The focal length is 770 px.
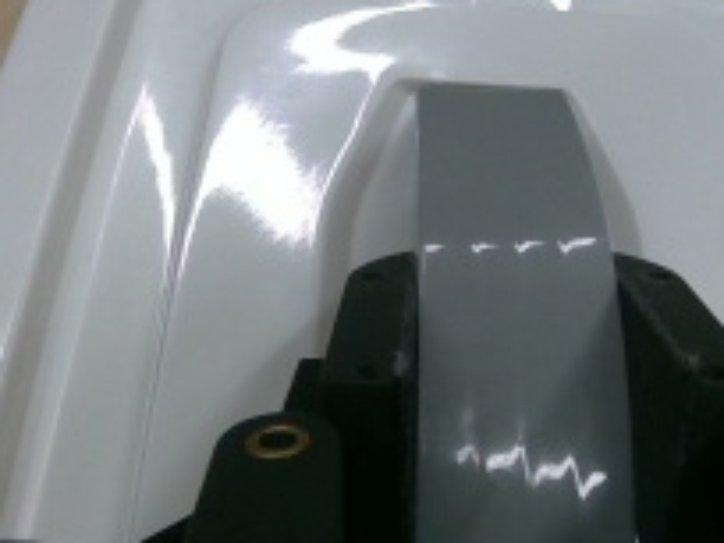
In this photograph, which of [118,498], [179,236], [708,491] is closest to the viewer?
[708,491]

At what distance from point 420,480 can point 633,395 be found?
2.5 cm

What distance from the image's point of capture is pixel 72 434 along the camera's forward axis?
0.11 meters

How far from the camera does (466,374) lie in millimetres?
82

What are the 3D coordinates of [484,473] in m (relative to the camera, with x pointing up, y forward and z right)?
(-0.021, 0.078, 0.013)

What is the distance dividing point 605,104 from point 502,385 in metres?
0.09

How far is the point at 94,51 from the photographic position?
0.14 metres

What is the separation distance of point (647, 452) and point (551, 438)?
10mm

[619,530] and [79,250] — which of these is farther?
[79,250]

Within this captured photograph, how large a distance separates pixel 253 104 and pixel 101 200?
1.30 inches

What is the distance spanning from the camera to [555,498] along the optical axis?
0.255ft

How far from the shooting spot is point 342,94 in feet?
0.48

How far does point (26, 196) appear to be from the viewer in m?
0.12

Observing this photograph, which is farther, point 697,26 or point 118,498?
point 697,26

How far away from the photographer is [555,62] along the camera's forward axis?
0.498ft

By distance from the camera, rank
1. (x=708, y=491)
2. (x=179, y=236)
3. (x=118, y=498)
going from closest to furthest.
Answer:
(x=708, y=491) < (x=118, y=498) < (x=179, y=236)

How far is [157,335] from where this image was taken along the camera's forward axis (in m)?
0.12

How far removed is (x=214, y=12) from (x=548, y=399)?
0.376 feet

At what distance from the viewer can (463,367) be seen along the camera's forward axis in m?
0.08

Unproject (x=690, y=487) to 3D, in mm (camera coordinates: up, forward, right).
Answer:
(-21, 72, 32)

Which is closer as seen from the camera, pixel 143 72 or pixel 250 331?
pixel 250 331

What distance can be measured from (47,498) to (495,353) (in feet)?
0.21

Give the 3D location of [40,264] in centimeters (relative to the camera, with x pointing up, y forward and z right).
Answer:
(0.1, 11.5, -4.6)
